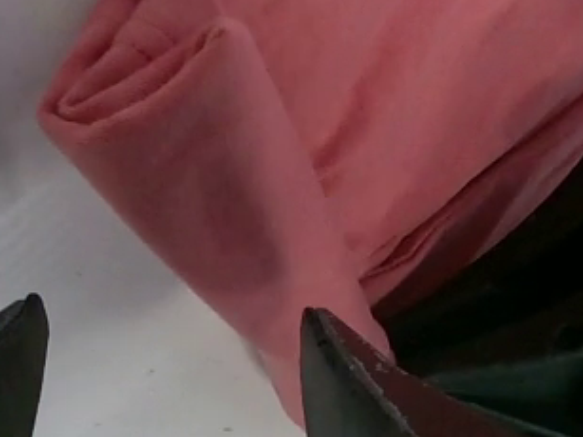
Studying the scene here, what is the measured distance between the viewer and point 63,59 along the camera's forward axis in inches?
5.98

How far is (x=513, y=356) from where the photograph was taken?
0.22 m

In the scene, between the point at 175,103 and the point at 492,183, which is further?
the point at 492,183

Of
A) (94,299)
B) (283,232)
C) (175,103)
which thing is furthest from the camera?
(94,299)

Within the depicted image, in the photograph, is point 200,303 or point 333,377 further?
point 200,303

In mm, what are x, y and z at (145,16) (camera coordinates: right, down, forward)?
(-29, -40, 144)

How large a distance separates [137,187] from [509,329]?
0.12 meters

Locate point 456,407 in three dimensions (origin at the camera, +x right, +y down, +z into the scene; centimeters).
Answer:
(2.1, 2.4, 9.7)

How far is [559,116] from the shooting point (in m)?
0.26

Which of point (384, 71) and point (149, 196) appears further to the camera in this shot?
point (384, 71)

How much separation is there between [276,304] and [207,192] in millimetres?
41

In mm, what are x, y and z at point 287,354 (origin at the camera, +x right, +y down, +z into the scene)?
(-1, 36, 196)

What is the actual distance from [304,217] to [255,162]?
0.02 m

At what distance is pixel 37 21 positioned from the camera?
0.15 metres

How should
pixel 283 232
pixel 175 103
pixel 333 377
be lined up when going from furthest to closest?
pixel 283 232 > pixel 175 103 > pixel 333 377

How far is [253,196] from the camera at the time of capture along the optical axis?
159 mm

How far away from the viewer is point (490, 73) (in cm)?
23.1

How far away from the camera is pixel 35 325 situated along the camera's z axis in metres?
0.14

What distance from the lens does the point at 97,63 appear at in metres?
0.14

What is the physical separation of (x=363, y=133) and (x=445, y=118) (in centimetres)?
3.4

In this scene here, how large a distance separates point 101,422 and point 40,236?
7.3 centimetres

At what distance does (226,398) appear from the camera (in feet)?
0.81

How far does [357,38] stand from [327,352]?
3.74 inches
